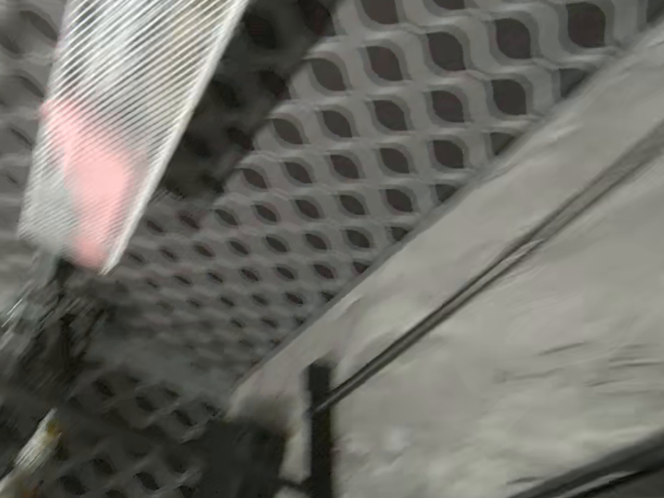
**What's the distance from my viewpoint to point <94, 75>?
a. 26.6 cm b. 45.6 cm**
b

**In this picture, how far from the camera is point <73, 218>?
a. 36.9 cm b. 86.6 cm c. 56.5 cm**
c

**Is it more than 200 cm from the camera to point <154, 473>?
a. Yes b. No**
b

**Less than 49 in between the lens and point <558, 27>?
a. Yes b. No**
a

